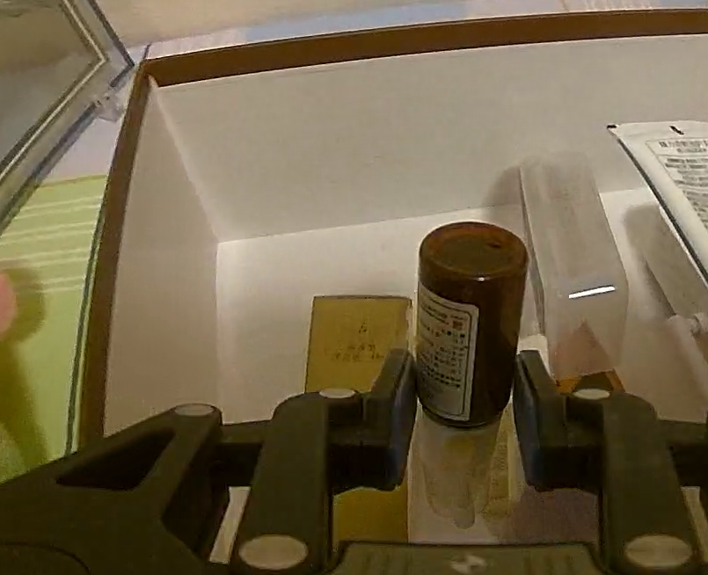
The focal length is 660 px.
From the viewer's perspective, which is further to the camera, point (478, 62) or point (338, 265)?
point (338, 265)

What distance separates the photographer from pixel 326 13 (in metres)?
0.42

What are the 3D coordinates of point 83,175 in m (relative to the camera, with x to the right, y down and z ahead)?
(-0.160, -0.060, 0.358)

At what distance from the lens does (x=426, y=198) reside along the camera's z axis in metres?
0.31

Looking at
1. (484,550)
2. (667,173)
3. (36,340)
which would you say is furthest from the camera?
(36,340)

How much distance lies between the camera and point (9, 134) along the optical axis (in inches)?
13.10

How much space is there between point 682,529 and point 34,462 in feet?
0.93

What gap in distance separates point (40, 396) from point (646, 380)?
0.28m

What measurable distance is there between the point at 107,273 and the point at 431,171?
0.16 meters

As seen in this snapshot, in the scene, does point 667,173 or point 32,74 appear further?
point 32,74

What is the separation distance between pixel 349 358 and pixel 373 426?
0.368ft

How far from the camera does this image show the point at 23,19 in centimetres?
32.0

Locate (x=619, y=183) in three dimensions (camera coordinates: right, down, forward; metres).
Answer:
(0.132, -0.051, 0.306)

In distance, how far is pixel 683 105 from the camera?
262mm

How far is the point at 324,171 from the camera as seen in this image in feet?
0.93

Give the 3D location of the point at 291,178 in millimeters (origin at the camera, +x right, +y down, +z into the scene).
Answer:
(-28, -48, 288)

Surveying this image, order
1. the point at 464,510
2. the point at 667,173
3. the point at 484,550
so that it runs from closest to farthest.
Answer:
the point at 484,550 < the point at 464,510 < the point at 667,173

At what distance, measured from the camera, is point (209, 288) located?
0.30 meters

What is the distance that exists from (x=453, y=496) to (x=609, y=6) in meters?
0.39

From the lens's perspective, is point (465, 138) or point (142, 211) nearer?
point (142, 211)

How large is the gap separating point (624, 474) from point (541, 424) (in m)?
0.03

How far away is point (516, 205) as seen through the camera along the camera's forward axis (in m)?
0.31

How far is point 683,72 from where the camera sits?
0.24 metres
